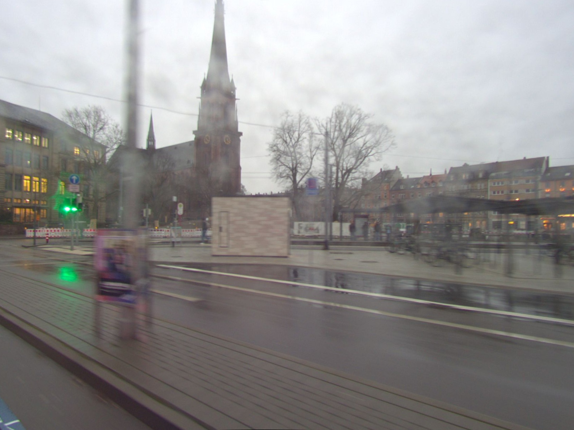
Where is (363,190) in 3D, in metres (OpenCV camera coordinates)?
(12.43, -3.87, 59.23)

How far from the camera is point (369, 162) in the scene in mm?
54526

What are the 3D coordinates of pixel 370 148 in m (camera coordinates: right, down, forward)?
(12.97, -10.12, 56.90)

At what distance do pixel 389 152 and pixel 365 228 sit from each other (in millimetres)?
27267

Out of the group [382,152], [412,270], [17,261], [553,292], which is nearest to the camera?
[553,292]

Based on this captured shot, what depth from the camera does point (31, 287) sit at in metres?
7.27

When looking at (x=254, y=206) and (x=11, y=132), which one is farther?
(x=11, y=132)

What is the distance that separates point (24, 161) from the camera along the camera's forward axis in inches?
2497

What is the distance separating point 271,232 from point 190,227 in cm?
4229

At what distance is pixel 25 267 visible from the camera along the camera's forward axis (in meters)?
12.5

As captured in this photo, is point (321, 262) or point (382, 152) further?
point (382, 152)

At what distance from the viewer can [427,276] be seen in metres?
10.9

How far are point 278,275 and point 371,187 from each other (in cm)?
4597

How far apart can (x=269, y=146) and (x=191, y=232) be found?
2313cm

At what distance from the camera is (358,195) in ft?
184

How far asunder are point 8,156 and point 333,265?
70.1 metres

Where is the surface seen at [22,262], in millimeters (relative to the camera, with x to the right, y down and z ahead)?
(-11087, 1947, 14379)

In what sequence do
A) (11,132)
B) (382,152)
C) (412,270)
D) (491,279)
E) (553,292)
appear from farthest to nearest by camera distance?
(11,132) → (382,152) → (412,270) → (491,279) → (553,292)

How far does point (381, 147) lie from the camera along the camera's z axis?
56656mm

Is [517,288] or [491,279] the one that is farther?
[491,279]

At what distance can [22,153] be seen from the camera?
6327cm

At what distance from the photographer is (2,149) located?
59.2m

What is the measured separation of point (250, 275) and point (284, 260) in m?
1.76
